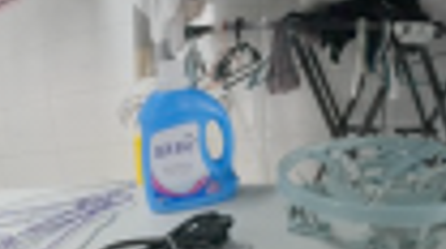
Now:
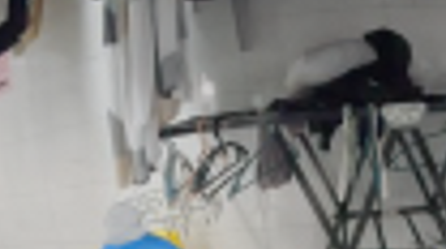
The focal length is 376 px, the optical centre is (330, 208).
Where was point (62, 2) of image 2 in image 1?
out of view
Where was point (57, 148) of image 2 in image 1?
[64, 55]
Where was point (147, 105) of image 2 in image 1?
[176, 1]
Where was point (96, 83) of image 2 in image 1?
out of view
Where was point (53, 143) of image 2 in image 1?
[60, 51]
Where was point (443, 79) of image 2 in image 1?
out of view
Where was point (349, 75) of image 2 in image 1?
out of view
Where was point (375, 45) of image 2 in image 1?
out of view
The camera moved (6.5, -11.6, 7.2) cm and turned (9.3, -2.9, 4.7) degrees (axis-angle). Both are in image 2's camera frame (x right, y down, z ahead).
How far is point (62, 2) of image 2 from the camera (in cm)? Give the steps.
In image 1: out of view, so can't triangulate
Depth ≈ 128.1 cm
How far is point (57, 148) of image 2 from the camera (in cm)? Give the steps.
In image 1: (64, 55)
Lens distortion: too large to triangulate
Depth ≈ 153.2 cm
